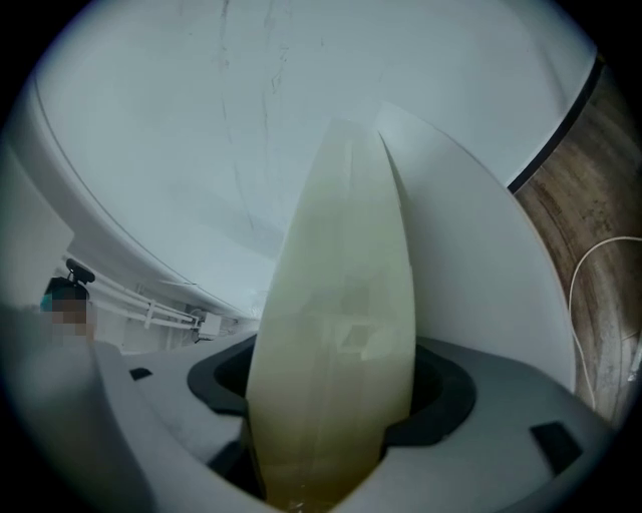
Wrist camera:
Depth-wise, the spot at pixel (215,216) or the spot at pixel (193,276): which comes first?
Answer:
I'd say the spot at pixel (215,216).
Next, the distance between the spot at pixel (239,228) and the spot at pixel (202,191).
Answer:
~0.231 m
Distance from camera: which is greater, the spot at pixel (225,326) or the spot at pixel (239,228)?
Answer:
The farther one is the spot at pixel (225,326).
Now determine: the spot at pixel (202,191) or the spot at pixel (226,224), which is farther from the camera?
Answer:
My answer is the spot at pixel (226,224).
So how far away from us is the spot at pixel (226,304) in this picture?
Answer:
The depth is 2.670 m.
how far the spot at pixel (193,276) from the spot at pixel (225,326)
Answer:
About 3.988 m apart.
